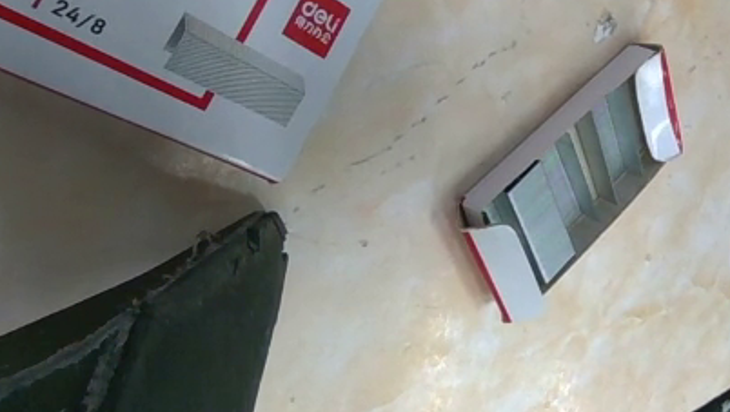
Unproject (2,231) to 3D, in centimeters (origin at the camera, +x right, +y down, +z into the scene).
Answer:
(-5.5, 0.3, 13.2)

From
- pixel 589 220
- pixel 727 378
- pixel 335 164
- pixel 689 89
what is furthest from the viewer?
pixel 727 378

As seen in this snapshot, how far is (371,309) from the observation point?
0.605 feet

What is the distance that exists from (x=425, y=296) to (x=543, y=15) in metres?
0.073

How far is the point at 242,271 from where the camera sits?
132 mm

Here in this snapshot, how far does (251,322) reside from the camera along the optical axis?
0.451 feet

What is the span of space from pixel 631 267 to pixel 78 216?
0.556 feet

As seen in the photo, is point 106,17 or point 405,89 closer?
point 106,17

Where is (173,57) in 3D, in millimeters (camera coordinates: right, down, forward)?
(-28, -23, 123)

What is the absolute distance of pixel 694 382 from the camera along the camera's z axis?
0.305 m

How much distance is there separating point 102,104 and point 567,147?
113 mm

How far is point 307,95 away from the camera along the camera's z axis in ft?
0.457

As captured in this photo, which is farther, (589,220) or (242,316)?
(589,220)

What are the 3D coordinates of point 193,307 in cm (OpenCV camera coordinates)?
(-2.3, 1.3, 11.4)

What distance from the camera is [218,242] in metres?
0.131

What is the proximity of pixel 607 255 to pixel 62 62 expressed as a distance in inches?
6.67

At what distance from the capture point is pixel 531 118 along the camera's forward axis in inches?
7.53

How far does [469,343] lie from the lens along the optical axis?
210 mm

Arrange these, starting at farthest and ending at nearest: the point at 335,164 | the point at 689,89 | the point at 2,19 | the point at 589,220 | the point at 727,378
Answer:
1. the point at 727,378
2. the point at 689,89
3. the point at 589,220
4. the point at 335,164
5. the point at 2,19

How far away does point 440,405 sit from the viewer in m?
0.213

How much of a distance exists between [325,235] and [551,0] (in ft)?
0.248

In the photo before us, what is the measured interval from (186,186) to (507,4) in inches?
3.13

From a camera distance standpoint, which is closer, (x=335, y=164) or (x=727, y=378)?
(x=335, y=164)
